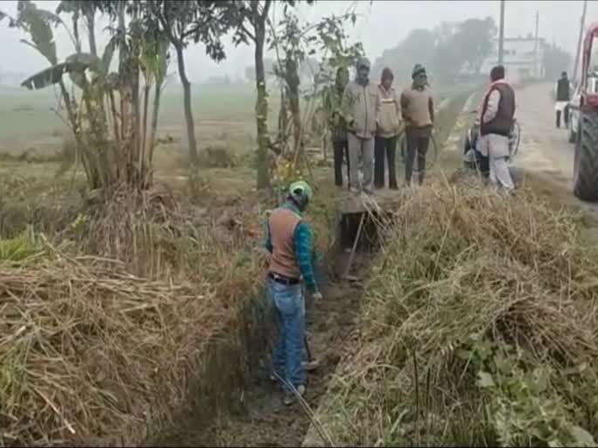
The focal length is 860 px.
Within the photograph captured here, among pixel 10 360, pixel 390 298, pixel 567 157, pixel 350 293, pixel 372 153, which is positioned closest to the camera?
pixel 10 360

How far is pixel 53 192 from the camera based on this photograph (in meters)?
9.18

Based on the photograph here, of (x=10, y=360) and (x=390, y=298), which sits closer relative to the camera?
(x=10, y=360)

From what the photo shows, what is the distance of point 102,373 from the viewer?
487cm

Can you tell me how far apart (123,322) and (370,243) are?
406 cm

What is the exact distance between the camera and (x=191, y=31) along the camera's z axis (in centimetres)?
981

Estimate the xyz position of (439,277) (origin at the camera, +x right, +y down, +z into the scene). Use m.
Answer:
(0.98, 0.37, 5.94)

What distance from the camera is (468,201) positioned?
695cm

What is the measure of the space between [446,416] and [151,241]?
309cm

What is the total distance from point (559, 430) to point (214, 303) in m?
2.88

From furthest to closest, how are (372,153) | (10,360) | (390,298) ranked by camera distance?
(372,153)
(390,298)
(10,360)

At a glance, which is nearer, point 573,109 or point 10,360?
point 10,360

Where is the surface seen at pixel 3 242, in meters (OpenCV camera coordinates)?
(-2.08, 0.13, 6.04)

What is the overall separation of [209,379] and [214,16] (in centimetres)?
546

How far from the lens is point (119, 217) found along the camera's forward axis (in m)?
7.08

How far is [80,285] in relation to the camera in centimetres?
538

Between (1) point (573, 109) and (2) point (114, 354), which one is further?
(1) point (573, 109)

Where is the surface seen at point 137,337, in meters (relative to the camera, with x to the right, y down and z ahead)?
(-0.98, 0.69, 5.23)

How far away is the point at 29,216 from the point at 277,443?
4.06 metres

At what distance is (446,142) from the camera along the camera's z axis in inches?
636

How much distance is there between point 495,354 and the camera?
14.9ft

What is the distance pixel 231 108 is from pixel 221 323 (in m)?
7.67

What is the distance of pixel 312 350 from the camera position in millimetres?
6543
